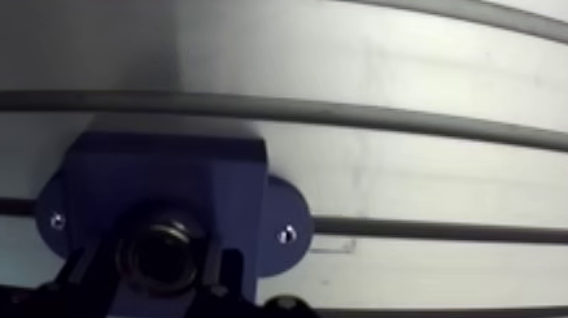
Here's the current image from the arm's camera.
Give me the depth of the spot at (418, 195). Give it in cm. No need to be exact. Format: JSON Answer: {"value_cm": 21}
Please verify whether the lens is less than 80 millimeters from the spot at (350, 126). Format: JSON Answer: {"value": false}
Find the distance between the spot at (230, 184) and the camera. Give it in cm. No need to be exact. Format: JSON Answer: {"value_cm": 18}
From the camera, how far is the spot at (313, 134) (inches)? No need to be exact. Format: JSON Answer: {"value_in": 8}
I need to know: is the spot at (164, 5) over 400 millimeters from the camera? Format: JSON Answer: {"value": false}
